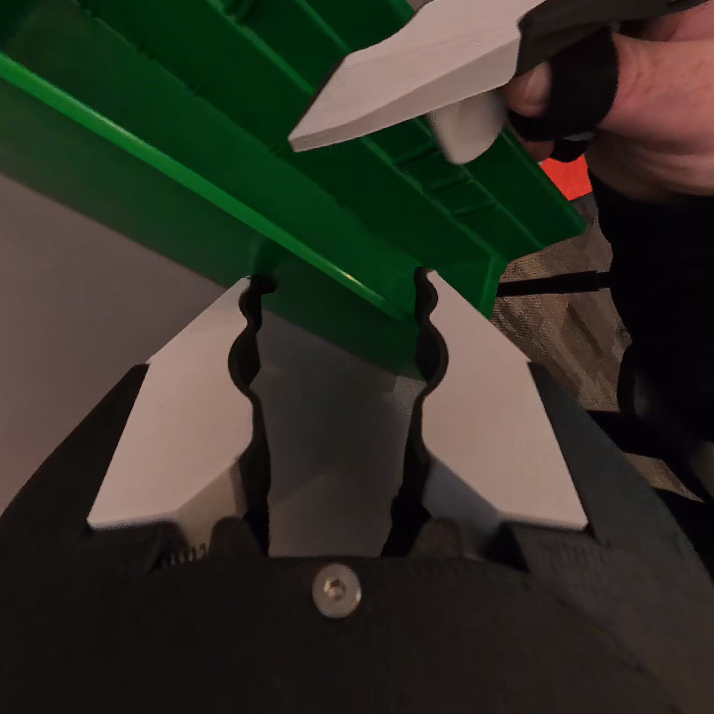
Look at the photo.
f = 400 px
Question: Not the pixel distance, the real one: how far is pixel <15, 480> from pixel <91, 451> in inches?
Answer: 4.5

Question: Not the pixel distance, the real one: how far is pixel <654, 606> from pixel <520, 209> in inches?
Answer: 7.0

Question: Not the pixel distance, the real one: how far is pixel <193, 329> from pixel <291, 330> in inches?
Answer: 4.6

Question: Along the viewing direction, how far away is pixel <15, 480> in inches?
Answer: 5.8

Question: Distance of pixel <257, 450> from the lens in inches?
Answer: 3.0

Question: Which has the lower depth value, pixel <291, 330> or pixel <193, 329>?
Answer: pixel <193, 329>

